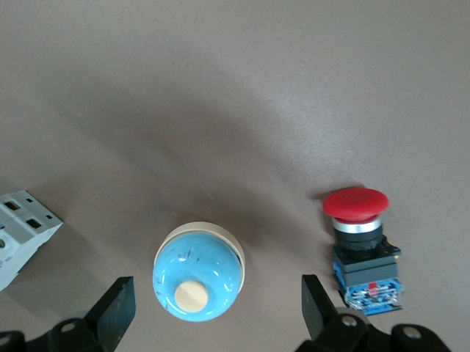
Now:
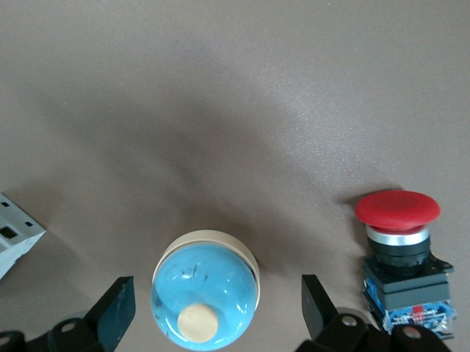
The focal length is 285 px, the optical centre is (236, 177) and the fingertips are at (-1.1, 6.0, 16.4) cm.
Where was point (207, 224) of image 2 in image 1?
[200, 216]
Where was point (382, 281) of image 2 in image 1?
[344, 262]
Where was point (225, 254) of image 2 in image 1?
[215, 241]
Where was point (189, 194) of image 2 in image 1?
[185, 190]
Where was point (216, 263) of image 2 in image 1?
[207, 249]
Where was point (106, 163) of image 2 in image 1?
[114, 164]
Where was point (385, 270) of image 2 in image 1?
[347, 254]
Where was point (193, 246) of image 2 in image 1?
[188, 235]
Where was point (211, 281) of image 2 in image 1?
[202, 263]
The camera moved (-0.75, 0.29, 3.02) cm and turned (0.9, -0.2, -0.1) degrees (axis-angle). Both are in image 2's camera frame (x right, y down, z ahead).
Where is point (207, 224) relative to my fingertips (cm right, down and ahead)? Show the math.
In image 1: (200, 216)
Lens distortion: small
Without the rotation = (200, 216) rotated by (-0.9, 0.2, 0.1) degrees = (201, 220)
Shift in x = 201 - 207 = -6 px, too small to triangulate
Depth ~ 17.0 cm
Right of the camera = (x - centre x) * depth / focal length = (207 - 236) * 17.0 / 285 = -1.7 cm
Down from the camera = (y - centre y) * depth / focal length = (224 - 177) * 17.0 / 285 = 2.8 cm
From the fingertips = (right, down, depth) - fingertips = (-1.7, 2.8, 17.0) - (-1.1, 6.0, 16.4) = (-0.6, -3.2, 0.6) cm
Between the fingers? no
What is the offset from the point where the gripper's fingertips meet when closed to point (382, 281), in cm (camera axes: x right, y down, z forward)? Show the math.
In image 1: (344, 262)
Lens distortion: small
Without the rotation = (344, 262) rotated by (-0.9, 0.2, 0.1) degrees = (346, 267)
Shift in x = 346 - 382 = -36 px
Pixels from centre = 346 - 236 = 110 px
Depth = (focal length * move right - pixels from centre * move ahead) / shift = (285 * (-0.75) - 110 * 3.02) / (-36) = (-213.75 - 332.2) / (-36) = -545.95 / (-36) = 15.2 cm
Right of the camera = (x - centre x) * depth / focal length = (382 - 236) * 15.2 / 285 = 7.8 cm
Down from the camera = (y - centre y) * depth / focal length = (281 - 177) * 15.2 / 285 = 5.5 cm
From the fingertips = (right, down, depth) - fingertips = (7.8, 5.5, 15.2) - (-1.1, 6.0, 16.4) = (8.9, -0.5, -1.2) cm
Between the fingers? no
